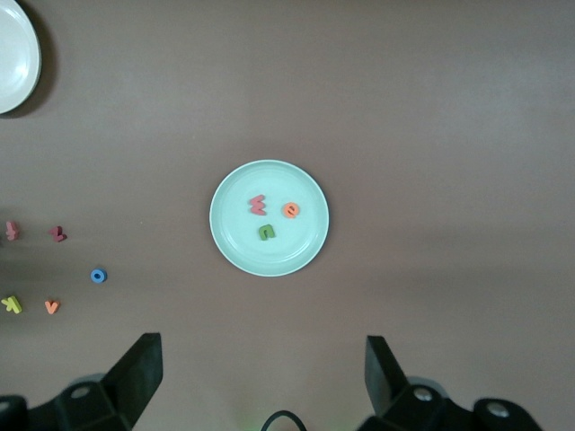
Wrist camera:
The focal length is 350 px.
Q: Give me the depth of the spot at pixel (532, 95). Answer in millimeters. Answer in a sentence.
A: The estimated depth of the spot at pixel (532, 95) from the camera is 555mm.
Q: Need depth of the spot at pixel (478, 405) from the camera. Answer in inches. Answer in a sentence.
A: The spot at pixel (478, 405) appears at a camera distance of 3.9in.
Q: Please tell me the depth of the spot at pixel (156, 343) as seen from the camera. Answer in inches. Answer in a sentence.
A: The z-distance from the camera to the spot at pixel (156, 343) is 5.7in.
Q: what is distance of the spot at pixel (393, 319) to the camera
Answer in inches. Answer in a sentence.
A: The spot at pixel (393, 319) lies at roughly 25.0in from the camera.
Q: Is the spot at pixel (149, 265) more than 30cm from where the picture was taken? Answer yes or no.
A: yes
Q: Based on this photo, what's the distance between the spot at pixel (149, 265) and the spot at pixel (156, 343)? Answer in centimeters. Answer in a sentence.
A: The Euclidean distance from the spot at pixel (149, 265) to the spot at pixel (156, 343) measures 52.6cm.
